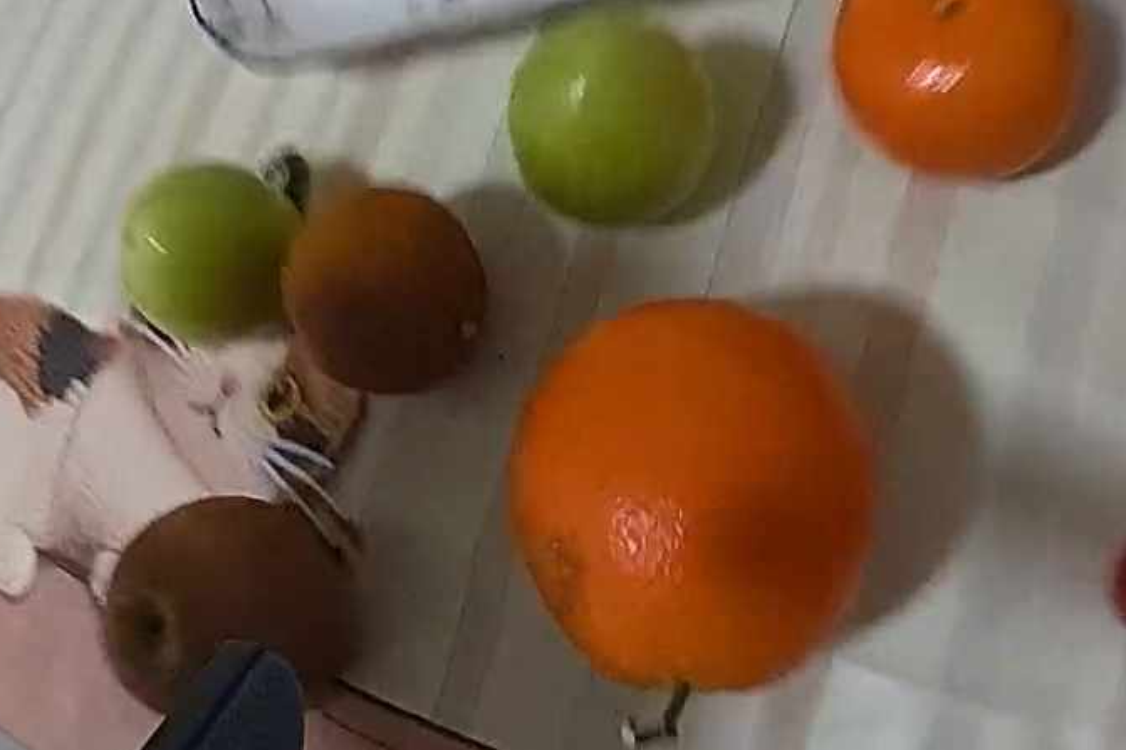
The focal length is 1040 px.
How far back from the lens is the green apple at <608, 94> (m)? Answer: 0.233
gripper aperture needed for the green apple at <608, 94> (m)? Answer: 0.049
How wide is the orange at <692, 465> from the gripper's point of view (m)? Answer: 0.073
